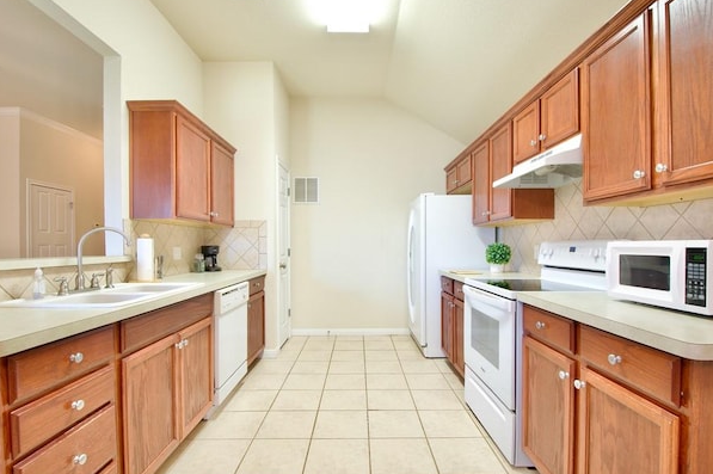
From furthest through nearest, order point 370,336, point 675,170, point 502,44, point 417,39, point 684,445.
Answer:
point 370,336, point 417,39, point 502,44, point 675,170, point 684,445

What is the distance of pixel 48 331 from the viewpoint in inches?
36.9

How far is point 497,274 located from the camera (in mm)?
2666

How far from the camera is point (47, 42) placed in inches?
97.5

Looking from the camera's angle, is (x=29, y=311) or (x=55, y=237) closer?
(x=29, y=311)

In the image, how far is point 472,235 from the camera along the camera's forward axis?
3144 millimetres

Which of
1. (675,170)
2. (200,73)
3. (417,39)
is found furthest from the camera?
(200,73)

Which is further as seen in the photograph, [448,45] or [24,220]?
[24,220]

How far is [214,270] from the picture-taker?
301 cm

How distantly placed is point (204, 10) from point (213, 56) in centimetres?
68

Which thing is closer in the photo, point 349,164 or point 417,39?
point 417,39

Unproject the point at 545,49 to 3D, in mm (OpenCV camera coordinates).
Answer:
(1219, -1208, 2077)

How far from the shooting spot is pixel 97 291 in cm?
167

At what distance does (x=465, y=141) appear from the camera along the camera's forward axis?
3937 millimetres

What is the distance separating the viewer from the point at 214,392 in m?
2.12

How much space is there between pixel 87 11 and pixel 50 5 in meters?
0.20

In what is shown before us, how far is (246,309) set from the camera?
104 inches

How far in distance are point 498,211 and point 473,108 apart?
1.24 meters

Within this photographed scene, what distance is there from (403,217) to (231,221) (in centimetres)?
200

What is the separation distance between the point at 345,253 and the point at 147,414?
2.77 metres

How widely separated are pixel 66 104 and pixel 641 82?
4.82 m

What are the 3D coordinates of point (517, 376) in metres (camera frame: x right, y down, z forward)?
(0.83, 0.72, 1.63)

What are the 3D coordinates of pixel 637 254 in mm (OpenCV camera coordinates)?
(1069, 69, 1210)
